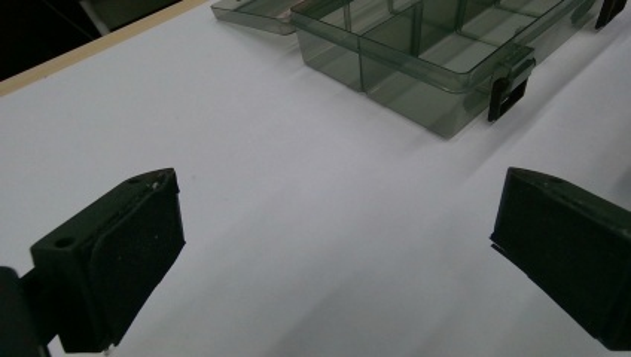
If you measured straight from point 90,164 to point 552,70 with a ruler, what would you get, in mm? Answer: 296 millimetres.
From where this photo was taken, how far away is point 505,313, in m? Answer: 0.116 metres.
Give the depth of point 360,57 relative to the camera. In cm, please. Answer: 18.4 centimetres.
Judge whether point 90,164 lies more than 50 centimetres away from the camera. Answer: No.
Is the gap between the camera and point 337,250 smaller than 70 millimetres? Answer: No.
